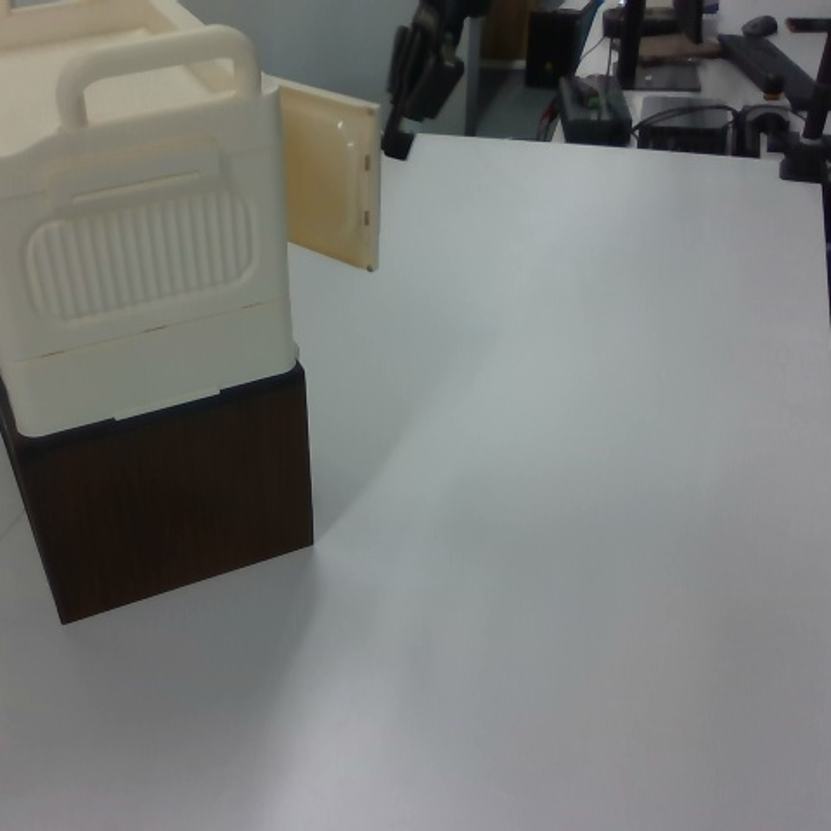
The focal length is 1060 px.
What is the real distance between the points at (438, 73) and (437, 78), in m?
0.006
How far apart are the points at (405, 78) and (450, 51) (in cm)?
5.0
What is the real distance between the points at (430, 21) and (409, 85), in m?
0.052
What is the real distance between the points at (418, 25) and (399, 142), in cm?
9.7
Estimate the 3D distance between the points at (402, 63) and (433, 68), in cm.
7.2
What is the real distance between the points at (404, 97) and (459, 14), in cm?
8.0
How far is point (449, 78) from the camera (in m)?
0.846
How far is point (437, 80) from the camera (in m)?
0.850
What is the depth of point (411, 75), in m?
0.879
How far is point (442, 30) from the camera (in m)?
0.845
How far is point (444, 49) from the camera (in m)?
0.842
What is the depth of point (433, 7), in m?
0.853
